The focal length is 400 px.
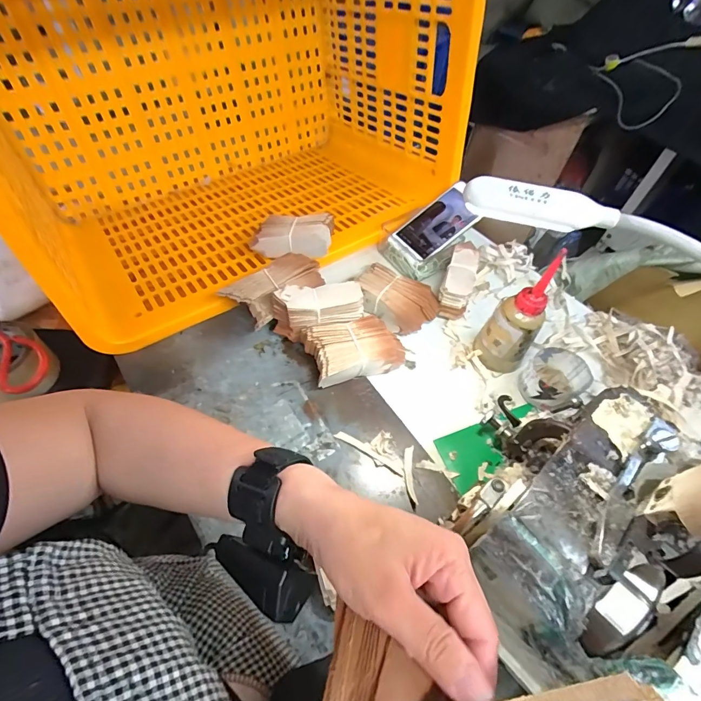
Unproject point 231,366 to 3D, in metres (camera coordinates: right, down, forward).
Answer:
(-0.153, 0.021, 0.509)

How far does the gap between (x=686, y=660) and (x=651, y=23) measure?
176.6 cm

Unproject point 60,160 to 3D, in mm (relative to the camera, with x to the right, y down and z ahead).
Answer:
(-470, -308, 641)

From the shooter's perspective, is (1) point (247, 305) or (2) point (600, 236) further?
(2) point (600, 236)

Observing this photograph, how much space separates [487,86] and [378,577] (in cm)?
179.7

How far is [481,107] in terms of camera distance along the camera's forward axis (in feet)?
5.087

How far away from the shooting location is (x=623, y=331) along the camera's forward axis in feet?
1.824

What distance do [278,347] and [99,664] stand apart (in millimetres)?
396

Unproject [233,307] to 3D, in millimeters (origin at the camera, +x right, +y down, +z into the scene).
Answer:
(-161, -59, 547)

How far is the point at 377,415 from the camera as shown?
19.18 inches

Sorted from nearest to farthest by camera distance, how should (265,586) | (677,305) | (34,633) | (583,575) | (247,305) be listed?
(34,633) < (265,586) < (583,575) < (247,305) < (677,305)

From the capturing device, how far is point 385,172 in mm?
823

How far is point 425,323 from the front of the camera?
571mm

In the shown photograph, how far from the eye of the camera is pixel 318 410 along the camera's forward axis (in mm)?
485

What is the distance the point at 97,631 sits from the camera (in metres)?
0.165

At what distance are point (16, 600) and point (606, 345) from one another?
643 millimetres

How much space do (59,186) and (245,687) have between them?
2.498 ft

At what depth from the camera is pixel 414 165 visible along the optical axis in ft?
2.438

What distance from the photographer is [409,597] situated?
0.614ft

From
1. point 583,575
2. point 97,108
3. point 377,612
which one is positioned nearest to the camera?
point 377,612

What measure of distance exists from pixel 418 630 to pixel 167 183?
82.2 cm

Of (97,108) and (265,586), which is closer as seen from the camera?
(265,586)
